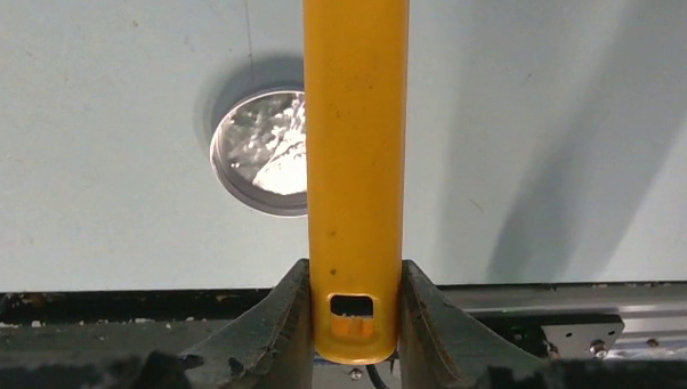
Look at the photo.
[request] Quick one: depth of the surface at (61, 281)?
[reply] About 13.7 inches
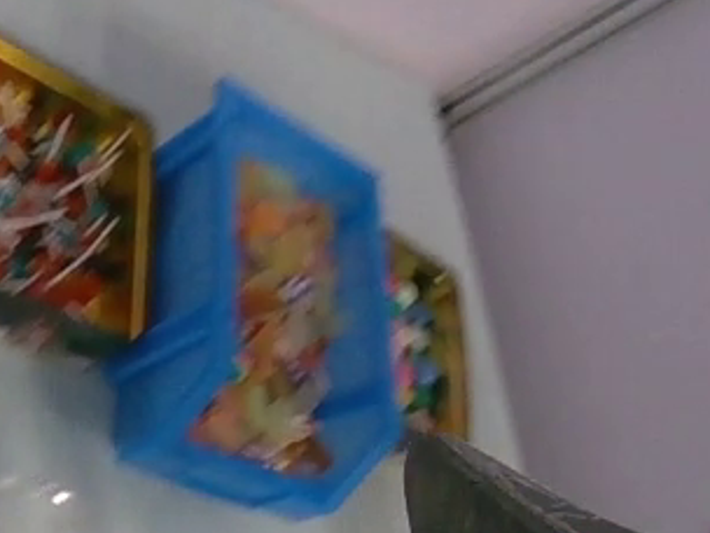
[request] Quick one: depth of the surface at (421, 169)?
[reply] About 41.2 inches
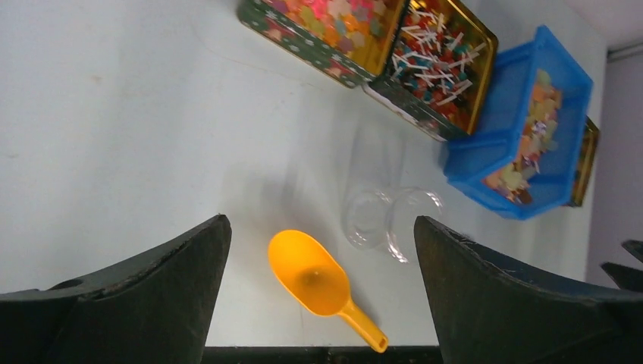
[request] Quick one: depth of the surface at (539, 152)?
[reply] About 20.0 inches
